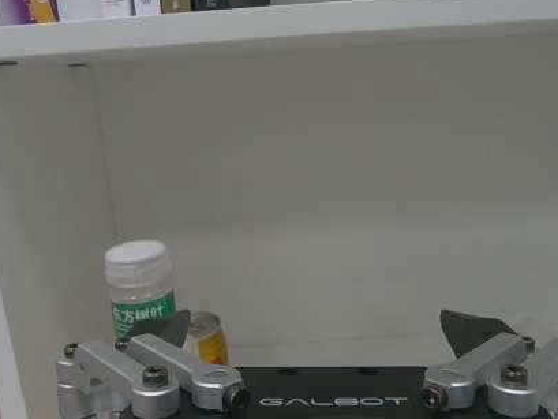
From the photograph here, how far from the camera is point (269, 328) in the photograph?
24.30 inches

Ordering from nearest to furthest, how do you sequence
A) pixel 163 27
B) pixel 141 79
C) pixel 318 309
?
1. pixel 163 27
2. pixel 141 79
3. pixel 318 309

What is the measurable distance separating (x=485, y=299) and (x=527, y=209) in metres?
0.11

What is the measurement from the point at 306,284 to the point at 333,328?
6.2 centimetres

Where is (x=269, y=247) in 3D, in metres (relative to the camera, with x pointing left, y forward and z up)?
(0.010, 0.594, -0.042)

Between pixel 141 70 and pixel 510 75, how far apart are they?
380 mm

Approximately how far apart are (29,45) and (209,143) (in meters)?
0.27

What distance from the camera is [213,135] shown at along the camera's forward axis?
0.56m

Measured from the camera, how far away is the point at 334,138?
564 millimetres

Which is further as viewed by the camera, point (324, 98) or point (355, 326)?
point (355, 326)

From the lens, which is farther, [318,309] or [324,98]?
[318,309]

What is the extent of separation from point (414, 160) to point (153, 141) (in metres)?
0.28

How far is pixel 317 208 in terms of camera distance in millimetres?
583

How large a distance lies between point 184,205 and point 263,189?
3.43 inches

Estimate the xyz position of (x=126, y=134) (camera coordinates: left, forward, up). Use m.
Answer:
(0.159, 0.563, 0.079)

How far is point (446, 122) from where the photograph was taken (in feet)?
1.83

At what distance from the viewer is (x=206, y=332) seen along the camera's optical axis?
472mm

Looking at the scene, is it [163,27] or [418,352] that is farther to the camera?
[418,352]

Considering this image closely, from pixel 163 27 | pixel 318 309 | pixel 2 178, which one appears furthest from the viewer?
pixel 318 309

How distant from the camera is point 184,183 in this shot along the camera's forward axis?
1.889ft

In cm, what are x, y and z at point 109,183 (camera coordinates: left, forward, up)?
(18.0, 57.5, 2.8)

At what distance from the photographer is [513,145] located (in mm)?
564

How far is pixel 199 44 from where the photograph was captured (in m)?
0.32
